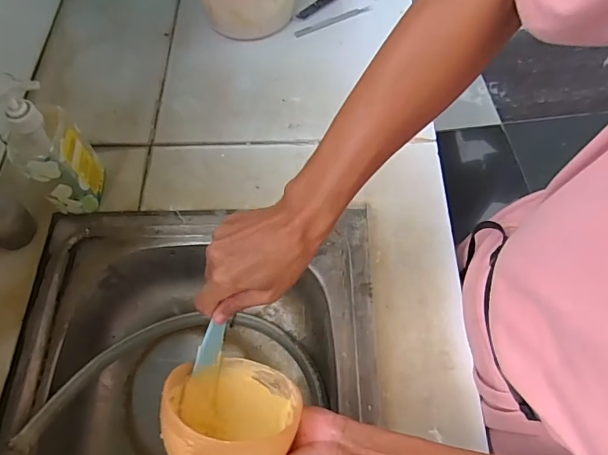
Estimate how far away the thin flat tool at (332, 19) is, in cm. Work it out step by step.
Edges: (294, 35), (370, 6)
Physical size across the view ≈ 13.4 cm
Apparent size = sqrt((370 - 294)^2 + (35 - 6)^2) = 81 px
Focal length ≈ 460 px
Depth = focal length * physical size / apparent size = 460 * 13.4 / 81 = 76.1 cm
